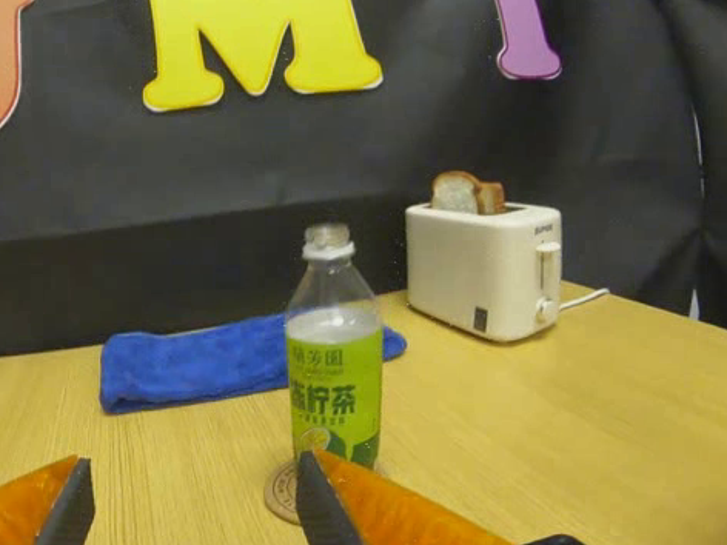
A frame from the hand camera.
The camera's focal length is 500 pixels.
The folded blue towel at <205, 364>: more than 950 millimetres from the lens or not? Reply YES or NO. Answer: NO
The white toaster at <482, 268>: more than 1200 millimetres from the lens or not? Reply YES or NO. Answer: NO
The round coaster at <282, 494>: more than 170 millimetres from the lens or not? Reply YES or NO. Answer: YES
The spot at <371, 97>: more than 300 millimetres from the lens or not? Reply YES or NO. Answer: YES
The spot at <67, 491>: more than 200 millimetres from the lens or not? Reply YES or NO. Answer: NO
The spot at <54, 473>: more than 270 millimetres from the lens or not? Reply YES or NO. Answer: NO
